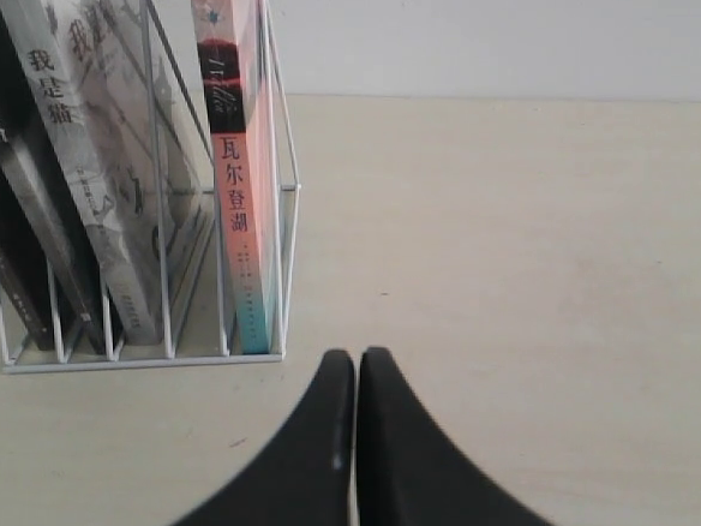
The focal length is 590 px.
What is the direct line distance between the spot at (432,160) and the spot at (16,496) in mm? Just the number. Answer: 400
What is the direct line distance between the spot at (124,515) and the spot at (637,49) in mm? Just the number. Answer: 607
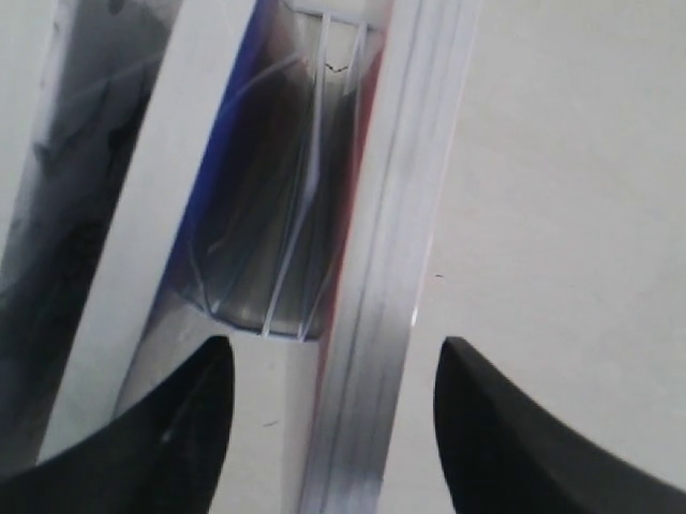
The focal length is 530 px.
What is the direct line distance between the spot at (571,344) and the spot at (97,132) in mm? Just the number. Answer: 304
What is the direct line distance between the spot at (71,420) and the spot at (83,442) in mm? Just the number. Answer: 31
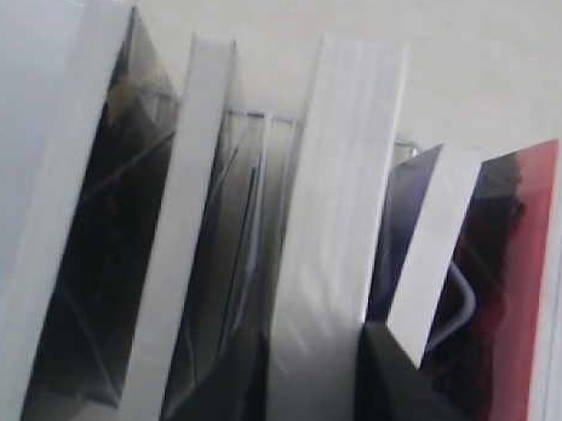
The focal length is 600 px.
What is the direct line distance between the spot at (325,140) and the spot at (211,55) in mm? Just the number. Answer: 68
What is the direct line distance between the spot at (32,69) and the spot at (261,144) in mm? Just the number. Answer: 141
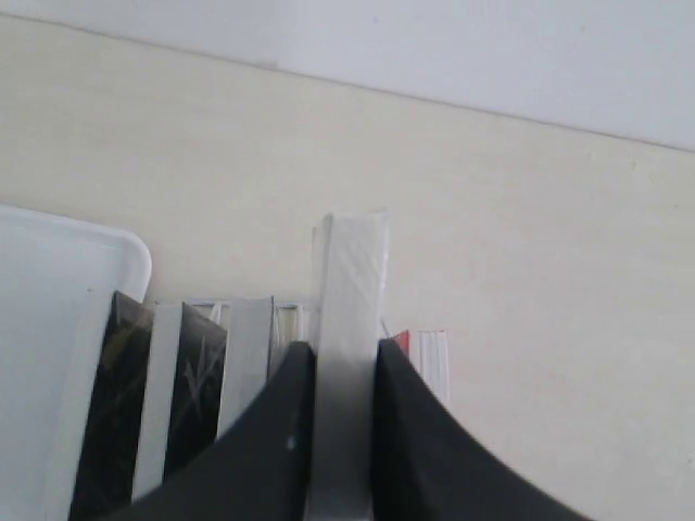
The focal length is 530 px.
What is the direct line distance between the spot at (606,334) and the spot at (179,258) in mm? Just the number. Answer: 365
What is the direct line distance between the spot at (197,149) and the spot at (474,110) in mm? Just the number. Answer: 257
